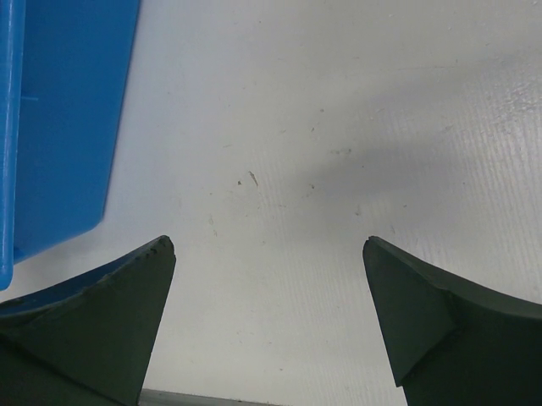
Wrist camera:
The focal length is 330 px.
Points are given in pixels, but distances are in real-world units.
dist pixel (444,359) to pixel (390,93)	8.1 inches
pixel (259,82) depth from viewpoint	11.2 inches
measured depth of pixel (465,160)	9.0 inches
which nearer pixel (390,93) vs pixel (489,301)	Pixel (489,301)
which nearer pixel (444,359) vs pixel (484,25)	Pixel (444,359)
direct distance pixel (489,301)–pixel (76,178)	14.2 inches
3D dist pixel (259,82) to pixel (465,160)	6.8 inches
